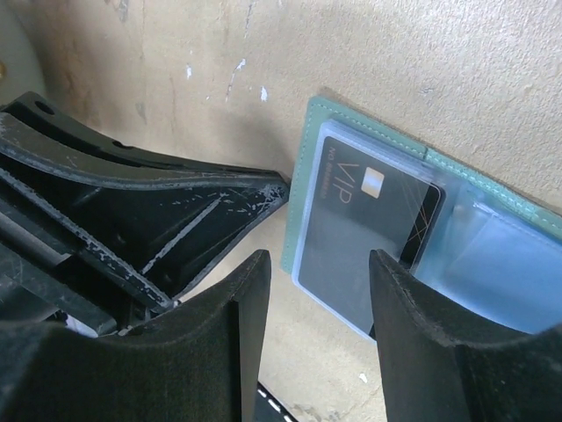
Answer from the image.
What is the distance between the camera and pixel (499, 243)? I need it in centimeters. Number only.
12
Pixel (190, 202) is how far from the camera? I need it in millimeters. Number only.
179
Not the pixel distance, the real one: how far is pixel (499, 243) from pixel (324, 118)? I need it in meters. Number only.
0.09
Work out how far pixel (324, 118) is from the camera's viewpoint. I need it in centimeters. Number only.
17
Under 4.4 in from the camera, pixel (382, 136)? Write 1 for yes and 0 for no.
0
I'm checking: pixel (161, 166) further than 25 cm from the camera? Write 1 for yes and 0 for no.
0
